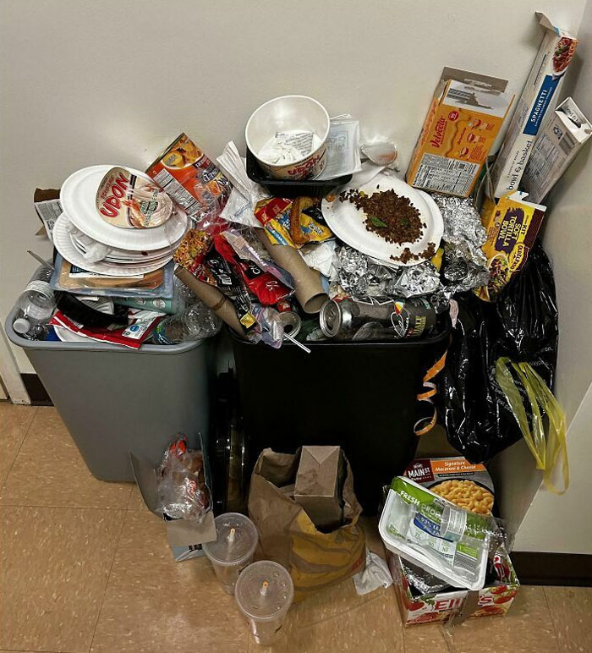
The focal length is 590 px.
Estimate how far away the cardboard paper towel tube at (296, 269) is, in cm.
111.5
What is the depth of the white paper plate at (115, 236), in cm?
117.2
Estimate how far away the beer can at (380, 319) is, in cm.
111.5
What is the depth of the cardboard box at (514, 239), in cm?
116.9
